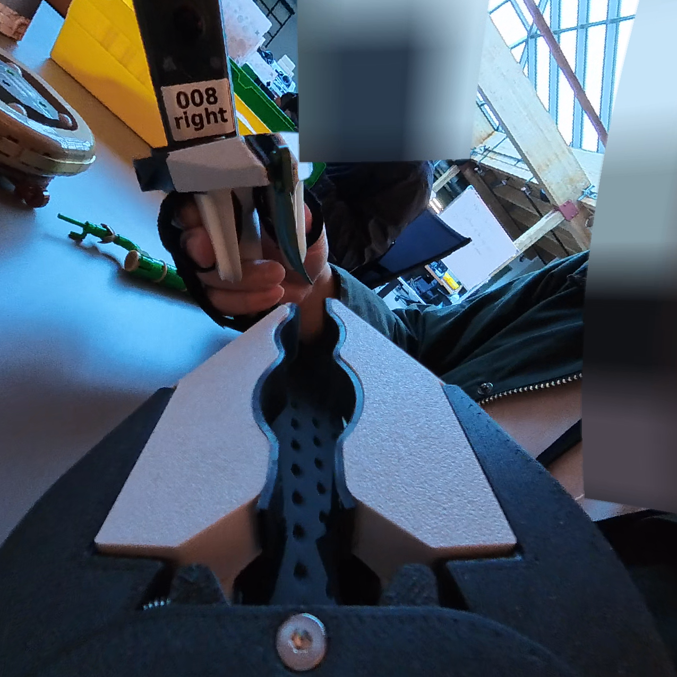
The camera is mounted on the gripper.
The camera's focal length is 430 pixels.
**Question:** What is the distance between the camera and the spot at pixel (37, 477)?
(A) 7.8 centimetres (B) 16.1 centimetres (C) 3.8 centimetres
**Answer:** (B)

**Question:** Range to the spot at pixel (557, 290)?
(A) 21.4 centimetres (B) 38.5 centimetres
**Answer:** (B)

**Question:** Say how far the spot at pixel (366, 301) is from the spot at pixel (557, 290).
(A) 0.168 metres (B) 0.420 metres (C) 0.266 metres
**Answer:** (A)

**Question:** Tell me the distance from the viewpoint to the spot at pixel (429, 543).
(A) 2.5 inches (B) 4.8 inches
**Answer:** (A)

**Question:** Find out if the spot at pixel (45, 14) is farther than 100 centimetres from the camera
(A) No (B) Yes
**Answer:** (A)

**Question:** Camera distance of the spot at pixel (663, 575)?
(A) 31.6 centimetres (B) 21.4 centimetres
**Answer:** (B)

